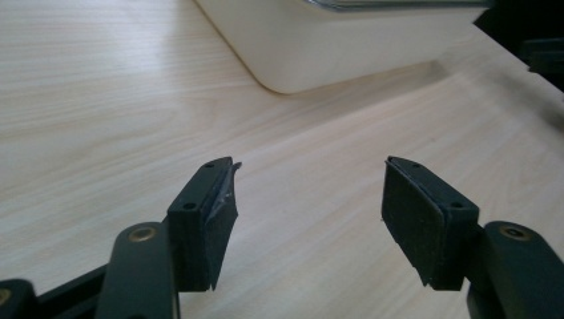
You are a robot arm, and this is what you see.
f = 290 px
1. Camera-to-box at pixel column 293, row 73 range? Reply in plain English.
Looks like 8.3 inches.
2. How far back from the lens is the spot at pixel column 252, row 35? Reply in plain English.
Roughly 8.2 inches.
3. closer to camera: the spot at pixel column 23, row 166 or the spot at pixel column 310, row 24? Reply in plain English.
The spot at pixel column 23, row 166, it seems.
4. How far back from the lens is the spot at pixel column 310, row 168? Reply in plain English.
Estimated at 7.8 inches.
5. For the spot at pixel column 357, row 241 and the spot at pixel column 213, row 83, whose distance to the camera is larger? Reply in plain English.
The spot at pixel column 213, row 83, I'd say.
6. How much distance separates the camera from the spot at pixel column 327, row 110? Reply in plain English.
I'd say 9.4 inches.
